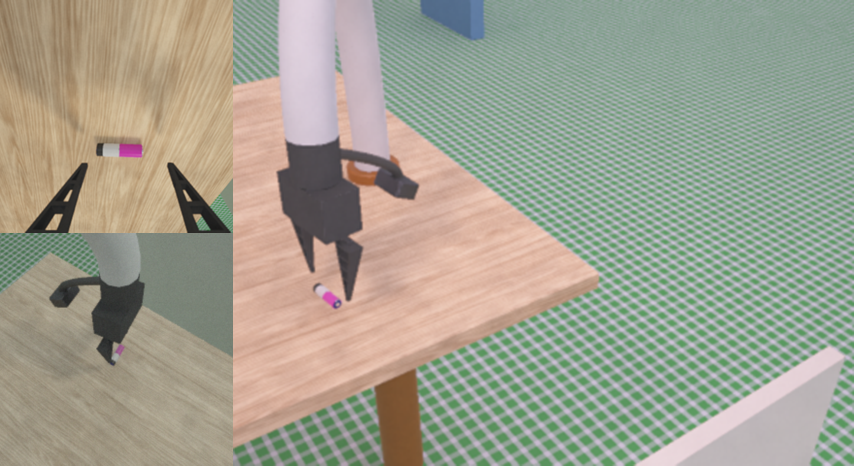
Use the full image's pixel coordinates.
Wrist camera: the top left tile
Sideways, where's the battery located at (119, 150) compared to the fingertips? Left: 0.8 cm
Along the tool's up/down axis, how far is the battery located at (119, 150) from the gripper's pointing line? Up: 0.3 cm
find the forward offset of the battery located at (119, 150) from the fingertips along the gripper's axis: 1.6 cm
